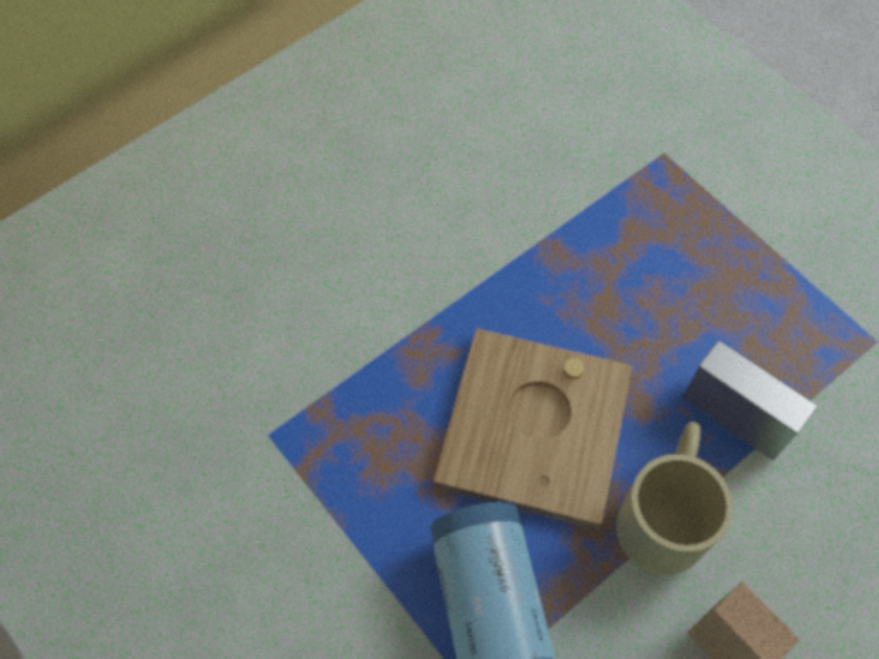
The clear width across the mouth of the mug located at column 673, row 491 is 6.5 cm.
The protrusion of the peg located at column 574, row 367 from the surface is 0.8 cm.
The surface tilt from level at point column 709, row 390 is 90°.
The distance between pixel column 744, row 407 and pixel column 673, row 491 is 8.7 cm.
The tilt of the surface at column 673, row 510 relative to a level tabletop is 0°.
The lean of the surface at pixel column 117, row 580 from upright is 90°.
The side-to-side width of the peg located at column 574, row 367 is 1.6 cm.
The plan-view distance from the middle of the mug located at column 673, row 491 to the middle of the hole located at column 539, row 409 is 13.5 cm.
